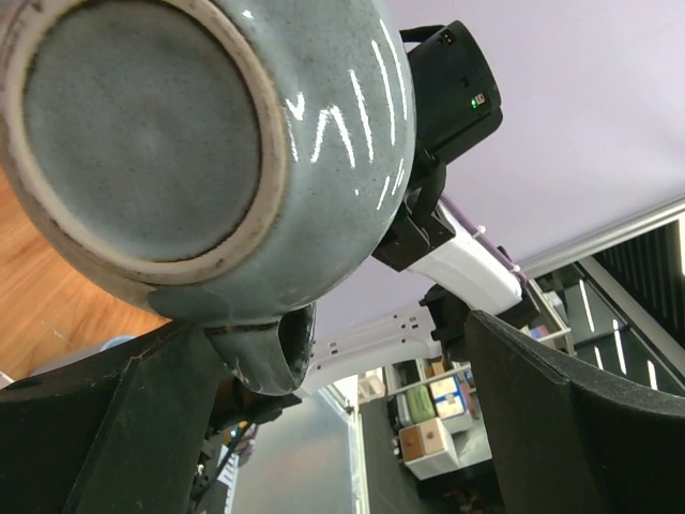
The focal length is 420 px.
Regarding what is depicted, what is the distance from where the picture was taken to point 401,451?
382.8cm

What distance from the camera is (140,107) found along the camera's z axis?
0.071 meters

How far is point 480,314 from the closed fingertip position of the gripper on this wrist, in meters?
0.045

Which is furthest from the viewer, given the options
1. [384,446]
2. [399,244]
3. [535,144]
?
[384,446]

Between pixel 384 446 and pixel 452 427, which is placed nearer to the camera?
pixel 384 446

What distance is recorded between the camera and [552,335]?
4.071m

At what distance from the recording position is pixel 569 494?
7.8 cm

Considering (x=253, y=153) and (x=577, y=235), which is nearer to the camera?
(x=253, y=153)

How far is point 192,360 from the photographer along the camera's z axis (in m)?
0.113

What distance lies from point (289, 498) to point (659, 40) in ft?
3.017

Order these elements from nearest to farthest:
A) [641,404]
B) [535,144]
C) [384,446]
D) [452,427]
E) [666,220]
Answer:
1. [641,404]
2. [535,144]
3. [666,220]
4. [384,446]
5. [452,427]

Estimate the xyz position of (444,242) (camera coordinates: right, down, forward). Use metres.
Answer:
(0.077, -0.015, 0.338)

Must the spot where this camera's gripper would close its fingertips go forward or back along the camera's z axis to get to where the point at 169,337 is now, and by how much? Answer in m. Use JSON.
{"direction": "back", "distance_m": 0.045}

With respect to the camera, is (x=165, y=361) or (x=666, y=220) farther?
(x=666, y=220)

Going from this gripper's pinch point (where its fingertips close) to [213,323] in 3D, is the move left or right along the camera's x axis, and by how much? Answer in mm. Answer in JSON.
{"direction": "left", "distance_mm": 30}

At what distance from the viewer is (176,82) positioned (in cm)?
6.9

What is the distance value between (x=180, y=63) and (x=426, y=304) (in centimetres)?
47.9

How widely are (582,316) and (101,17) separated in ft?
15.911

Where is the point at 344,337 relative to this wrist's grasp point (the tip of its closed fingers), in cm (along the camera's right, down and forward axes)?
(-0.6, 8.1, 39.0)

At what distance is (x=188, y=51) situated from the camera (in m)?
0.067

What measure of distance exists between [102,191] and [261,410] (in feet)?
1.619

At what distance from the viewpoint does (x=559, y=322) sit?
410.4cm

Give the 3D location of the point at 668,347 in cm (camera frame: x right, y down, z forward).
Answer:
(290.9, 79.0, 375.8)

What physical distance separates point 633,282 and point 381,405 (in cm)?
270.0

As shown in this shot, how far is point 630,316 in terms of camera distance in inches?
156.65

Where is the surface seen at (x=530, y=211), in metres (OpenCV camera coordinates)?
(0.341, -0.093, 0.783)

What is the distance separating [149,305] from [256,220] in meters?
0.036
